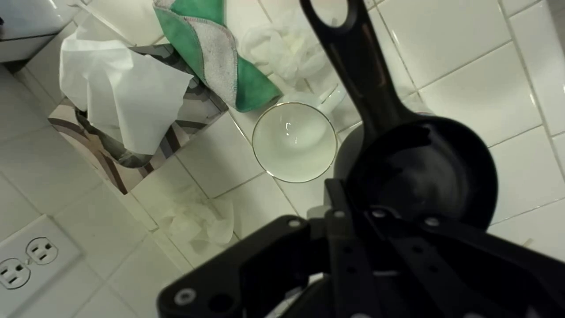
What is the direct line distance between the green cloth at (x=256, y=88) and pixel (x=140, y=115) in metres?
I get 0.172 m.
The green cloth at (x=256, y=88) is how far from the camera in metres?
The green cloth at (x=256, y=88) sits about 0.421 m away.
Out of pixel (x=130, y=170) and pixel (x=521, y=186), which one is the farther away?
Pixel (x=521, y=186) is the farther one.
